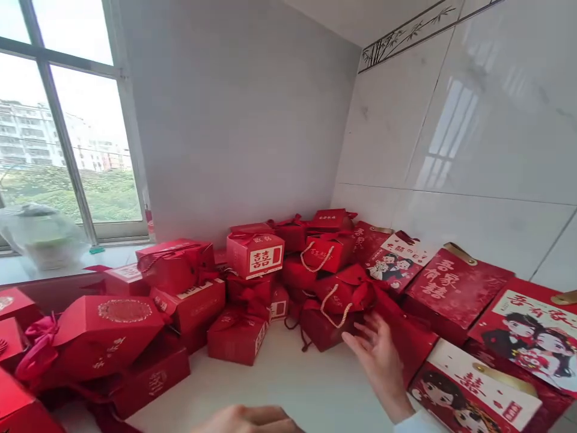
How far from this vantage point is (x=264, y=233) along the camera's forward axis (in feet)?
1.382

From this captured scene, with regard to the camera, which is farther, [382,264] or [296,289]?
[296,289]

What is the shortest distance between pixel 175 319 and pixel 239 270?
0.463 feet

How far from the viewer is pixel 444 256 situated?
375mm

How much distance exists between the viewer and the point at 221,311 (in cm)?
41.7

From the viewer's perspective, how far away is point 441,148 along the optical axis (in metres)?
1.081

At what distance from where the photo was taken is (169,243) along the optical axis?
0.392m

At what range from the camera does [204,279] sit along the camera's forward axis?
0.378 meters

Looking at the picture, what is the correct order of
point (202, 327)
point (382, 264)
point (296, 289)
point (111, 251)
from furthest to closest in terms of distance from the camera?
point (111, 251), point (296, 289), point (382, 264), point (202, 327)

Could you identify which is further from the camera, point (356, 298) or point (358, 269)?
point (358, 269)

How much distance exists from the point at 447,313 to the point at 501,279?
12.1 centimetres

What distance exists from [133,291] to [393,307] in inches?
19.42

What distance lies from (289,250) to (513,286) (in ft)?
1.407

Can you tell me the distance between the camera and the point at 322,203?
663 millimetres

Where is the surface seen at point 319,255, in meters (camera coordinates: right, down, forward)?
(0.075, 0.122, 0.447)

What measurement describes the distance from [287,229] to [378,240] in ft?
0.814

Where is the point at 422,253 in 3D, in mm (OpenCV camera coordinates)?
(302, 110, 410)

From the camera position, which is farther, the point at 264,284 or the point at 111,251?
the point at 111,251

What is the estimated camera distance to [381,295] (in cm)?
36.3

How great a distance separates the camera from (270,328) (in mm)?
477

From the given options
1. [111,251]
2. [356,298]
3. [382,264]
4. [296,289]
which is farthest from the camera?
[111,251]

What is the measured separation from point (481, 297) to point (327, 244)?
0.294 m

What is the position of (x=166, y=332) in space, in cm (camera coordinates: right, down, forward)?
(-19.3, 24.6, 31.3)
